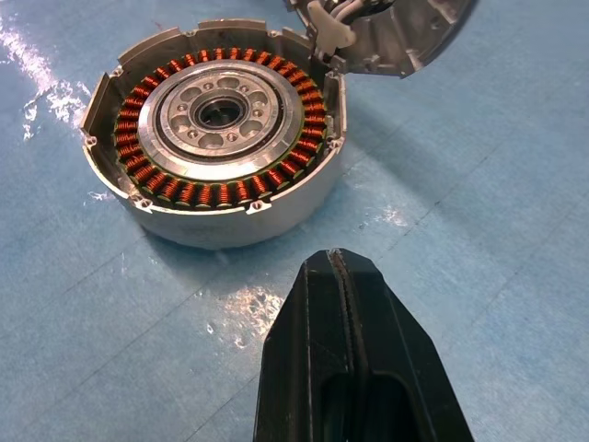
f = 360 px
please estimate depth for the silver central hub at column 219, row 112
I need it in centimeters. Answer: Around 14.6 centimeters.
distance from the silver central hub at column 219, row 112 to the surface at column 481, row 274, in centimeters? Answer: ~12.2 centimeters
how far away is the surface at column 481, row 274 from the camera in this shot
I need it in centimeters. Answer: It's 14.3 centimeters away.
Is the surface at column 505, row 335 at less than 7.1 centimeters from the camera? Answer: No.
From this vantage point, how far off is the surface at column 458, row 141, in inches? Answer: Somewhere near 6.8 inches.
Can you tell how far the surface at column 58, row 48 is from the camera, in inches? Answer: About 7.9 inches.
